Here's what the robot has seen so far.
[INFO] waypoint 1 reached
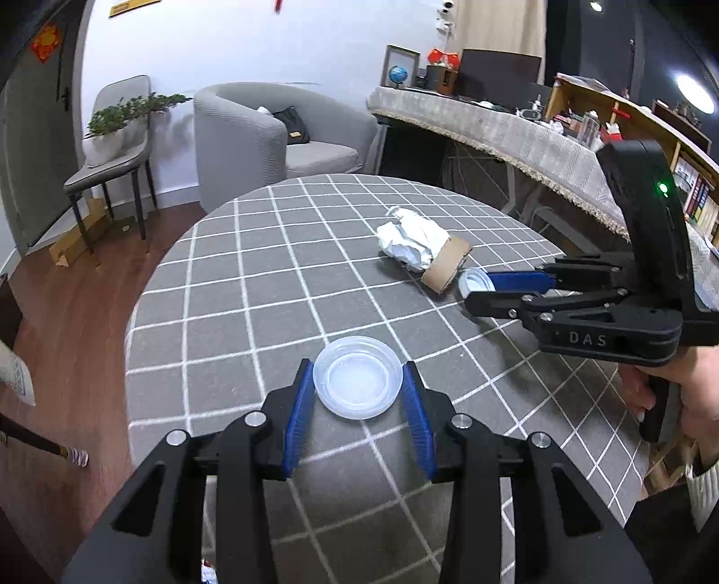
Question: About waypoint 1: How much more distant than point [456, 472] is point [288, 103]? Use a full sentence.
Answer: Point [288, 103] is farther from the camera than point [456, 472] by 1.031 meters.

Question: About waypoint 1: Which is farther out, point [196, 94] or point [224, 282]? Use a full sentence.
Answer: Between point [196, 94] and point [224, 282], the object deeper in the scene is point [196, 94].

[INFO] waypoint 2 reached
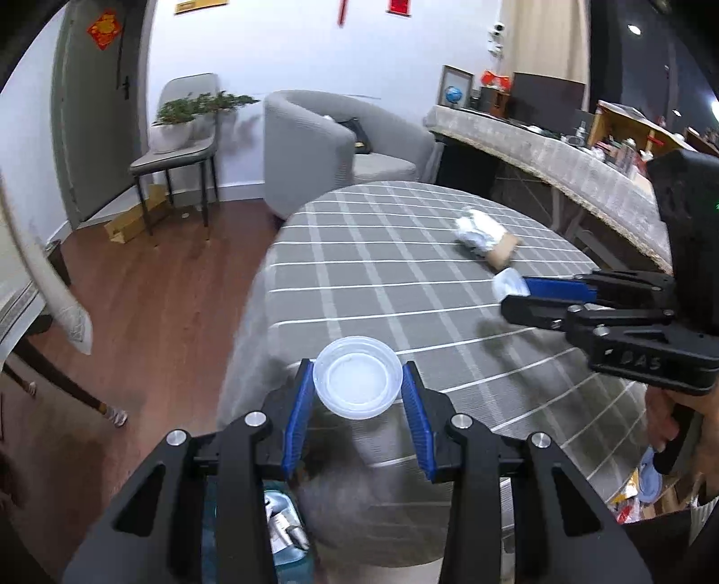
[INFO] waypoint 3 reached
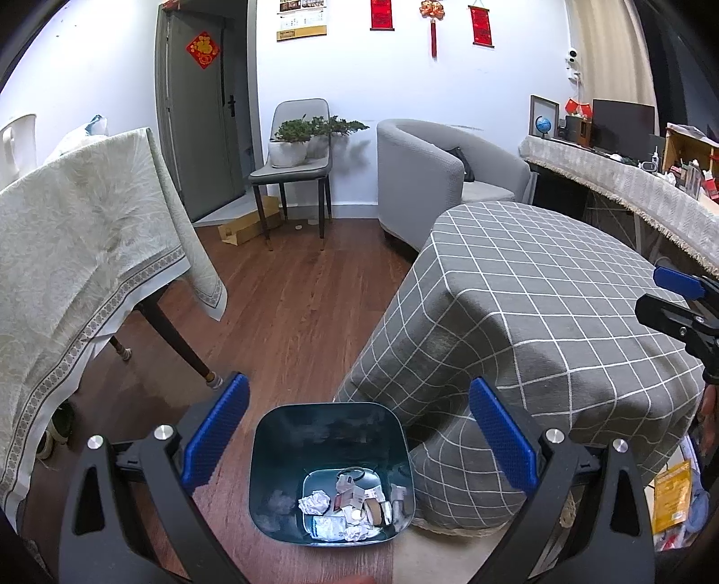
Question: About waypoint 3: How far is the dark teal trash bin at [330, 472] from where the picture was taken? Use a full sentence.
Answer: Measured from the camera, the dark teal trash bin at [330, 472] is 0.546 meters away.

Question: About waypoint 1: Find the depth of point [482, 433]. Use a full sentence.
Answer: The image puts point [482, 433] at a depth of 0.070 meters.

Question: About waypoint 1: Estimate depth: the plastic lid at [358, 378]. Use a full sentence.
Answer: The plastic lid at [358, 378] lies at roughly 0.127 meters from the camera.

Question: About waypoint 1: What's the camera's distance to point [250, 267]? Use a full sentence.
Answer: The camera's distance to point [250, 267] comes out to 0.190 meters.

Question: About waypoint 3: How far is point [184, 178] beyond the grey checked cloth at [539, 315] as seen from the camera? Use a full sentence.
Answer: The depth of point [184, 178] exceeds that of the grey checked cloth at [539, 315] by 1.589 meters.

